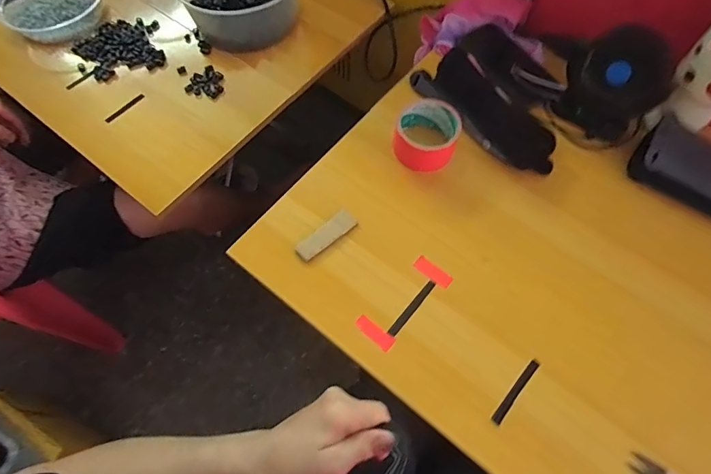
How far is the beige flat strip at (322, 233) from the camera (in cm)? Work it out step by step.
Edge pixels: (299, 257), (351, 215)
True span ≈ 8.4 cm
Span in pixels = √((351 - 299)² + (257 - 215)²) = 67 px
Focal length ≈ 420 px
Distance from the camera = focal length × true span / span in pixels = 420 × 8.4 / 67 = 52.7 cm
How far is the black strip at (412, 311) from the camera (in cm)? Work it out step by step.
Edge pixels: (433, 282), (390, 335)
True span ≈ 8.0 cm
Span in pixels = √((433 - 390)² + (335 - 282)²) = 68 px
Distance from the camera = focal length × true span / span in pixels = 420 × 8.0 / 68 = 49.4 cm
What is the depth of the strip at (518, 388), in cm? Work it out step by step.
Edge pixels: (536, 360), (493, 423)
True span ≈ 8.2 cm
Span in pixels = √((536 - 493)² + (423 - 360)²) = 76 px
Distance from the camera = focal length × true span / span in pixels = 420 × 8.2 / 76 = 45.3 cm
